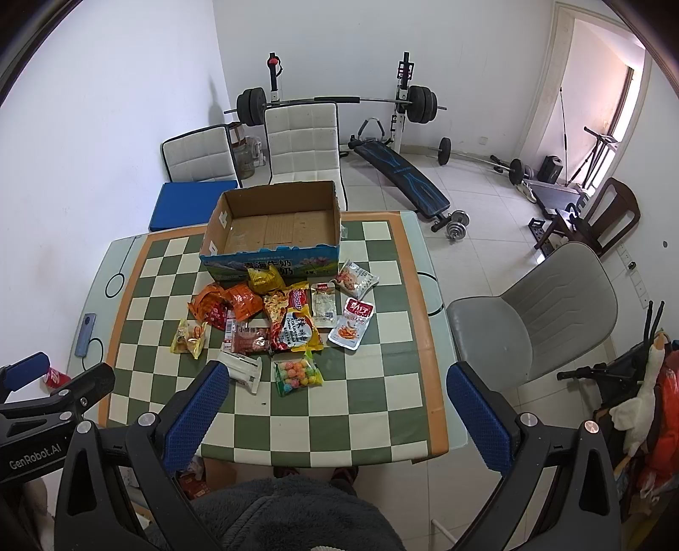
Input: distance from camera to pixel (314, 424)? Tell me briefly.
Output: Looking through the camera, pixel (314, 424) is about 17.9 inches away.
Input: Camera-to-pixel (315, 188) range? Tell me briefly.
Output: From the viewpoint of this photo, pixel (315, 188) is 26.9 inches away.
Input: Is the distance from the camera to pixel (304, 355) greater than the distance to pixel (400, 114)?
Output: no
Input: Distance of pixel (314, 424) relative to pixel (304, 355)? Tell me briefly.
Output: Straight-line distance, pixel (304, 355) to pixel (314, 424): 5.6 inches.
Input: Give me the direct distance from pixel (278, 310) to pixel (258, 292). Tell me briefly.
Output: The vector from pixel (278, 310) to pixel (258, 292) has a length of 2.9 inches.
